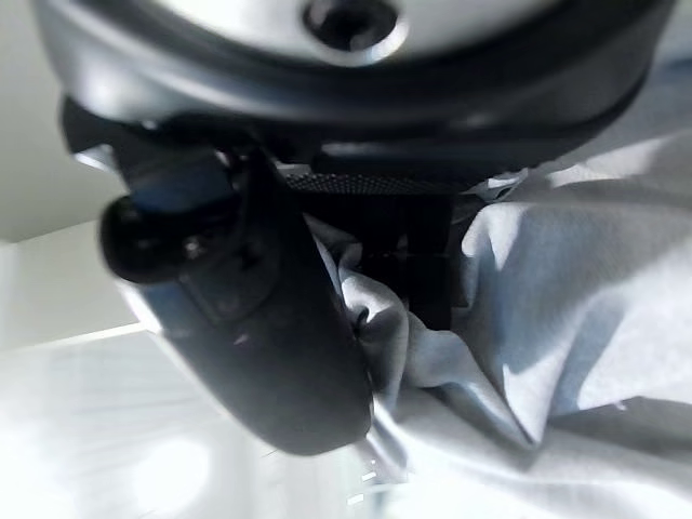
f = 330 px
(1) What's the distance to the surface at (106, 237) from the camera position? (in metres)
Solution: Around 0.059 metres.
(2) Could you estimate how far the surface at (583, 127) is from the camera? (in metres)
Solution: It's about 0.063 metres away.
(3) Tell me the distance from the viewpoint to the surface at (169, 41). (in metres)
Solution: The depth is 0.046 metres.
(4) Tell me how far into the scene the surface at (534, 155) sits, measured from the camera. (in metres)
Solution: The camera is 0.067 metres from the surface at (534, 155).
